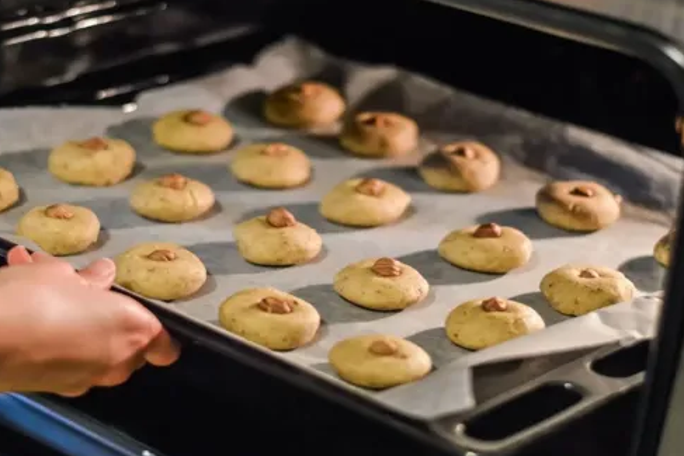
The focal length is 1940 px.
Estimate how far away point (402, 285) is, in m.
1.078
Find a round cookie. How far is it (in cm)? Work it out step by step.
Location: (379, 361)
Endpoints: (329, 358), (431, 364)
Apparent size = sqrt((431 - 329)**2 + (364 - 358)**2) = 102 px
Physical size ~ 5.2 cm
Distance = focal length * physical size / apparent size = 1940 * 5.2 / 102 = 98.9 cm
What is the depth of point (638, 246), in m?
1.169
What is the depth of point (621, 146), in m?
1.248
